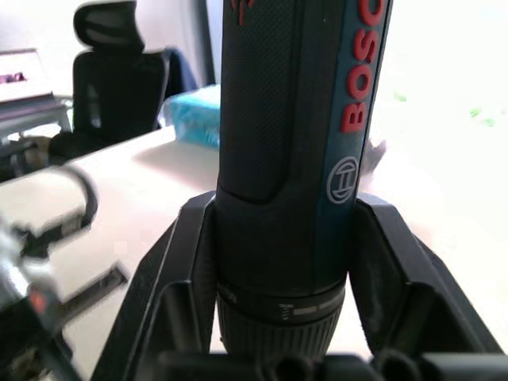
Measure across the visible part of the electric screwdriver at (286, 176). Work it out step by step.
Real span ≈ 3.3 cm
Edge pixels: (219, 174), (358, 180)
Span in pixels = √((358 − 219)² + (180 − 174)²) = 139 px
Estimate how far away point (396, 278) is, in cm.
6.0
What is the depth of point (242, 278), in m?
0.078
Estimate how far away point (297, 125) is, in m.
0.062
